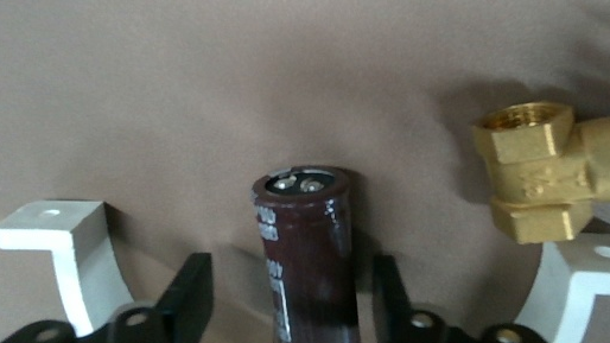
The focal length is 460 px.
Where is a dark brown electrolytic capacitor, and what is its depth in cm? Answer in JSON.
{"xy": [300, 202], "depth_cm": 12.6}
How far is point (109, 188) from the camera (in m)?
0.162
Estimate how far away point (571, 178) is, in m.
0.119
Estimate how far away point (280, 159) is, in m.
0.152
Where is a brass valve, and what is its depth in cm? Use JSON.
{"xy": [554, 164], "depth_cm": 11.9}
